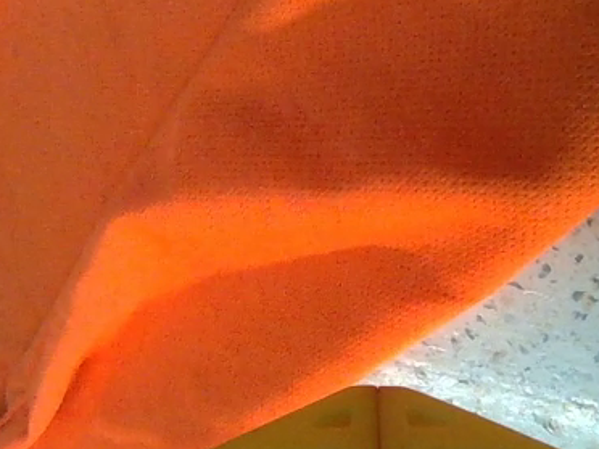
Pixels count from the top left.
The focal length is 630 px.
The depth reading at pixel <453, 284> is 128 millimeters.
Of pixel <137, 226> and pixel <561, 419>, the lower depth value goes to pixel <561, 419>.
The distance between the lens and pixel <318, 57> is 131 millimeters.
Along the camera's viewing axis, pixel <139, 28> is 175 millimeters out.
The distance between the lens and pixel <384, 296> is 138 millimeters.
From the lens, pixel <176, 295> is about 183 millimeters away.
